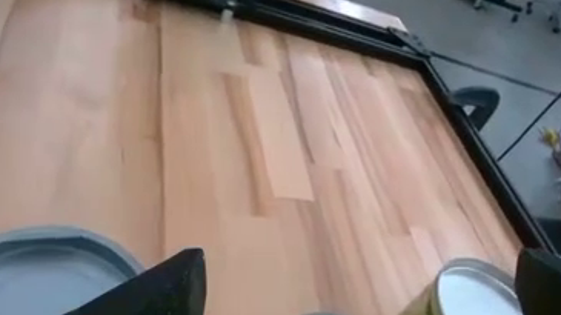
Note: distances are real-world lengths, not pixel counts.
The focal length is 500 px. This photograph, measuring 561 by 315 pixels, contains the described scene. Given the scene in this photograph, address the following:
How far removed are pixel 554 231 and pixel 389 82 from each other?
193.6 centimetres

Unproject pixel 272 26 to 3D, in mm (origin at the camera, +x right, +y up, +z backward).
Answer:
(-8, 174, -680)

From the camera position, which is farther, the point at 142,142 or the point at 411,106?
the point at 411,106

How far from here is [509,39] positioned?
411.7 cm

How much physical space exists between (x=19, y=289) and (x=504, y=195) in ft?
1.739

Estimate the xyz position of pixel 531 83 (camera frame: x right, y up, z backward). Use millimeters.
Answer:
(1833, 540, -3514)

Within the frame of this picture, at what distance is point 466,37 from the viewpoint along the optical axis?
3.710 meters

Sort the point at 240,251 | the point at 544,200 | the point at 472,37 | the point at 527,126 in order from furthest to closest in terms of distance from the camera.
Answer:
1. the point at 472,37
2. the point at 527,126
3. the point at 544,200
4. the point at 240,251

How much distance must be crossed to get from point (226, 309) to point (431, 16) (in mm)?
3794

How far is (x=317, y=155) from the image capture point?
50.6 centimetres

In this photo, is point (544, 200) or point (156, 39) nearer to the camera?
point (156, 39)

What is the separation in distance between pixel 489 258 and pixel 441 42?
3.193 metres

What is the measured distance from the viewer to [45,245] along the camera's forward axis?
0.604 ft

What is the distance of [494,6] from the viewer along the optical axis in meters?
4.679

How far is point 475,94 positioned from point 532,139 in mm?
2548

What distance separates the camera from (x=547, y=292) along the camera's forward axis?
89 mm

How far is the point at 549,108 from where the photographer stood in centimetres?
326.9

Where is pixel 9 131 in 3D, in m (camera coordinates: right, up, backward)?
(-0.198, 0.019, -0.385)

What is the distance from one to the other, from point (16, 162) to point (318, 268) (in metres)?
0.234

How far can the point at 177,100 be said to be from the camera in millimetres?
487

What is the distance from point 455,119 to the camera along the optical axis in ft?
2.202

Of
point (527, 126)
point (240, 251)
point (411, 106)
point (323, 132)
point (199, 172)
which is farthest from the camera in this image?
point (527, 126)
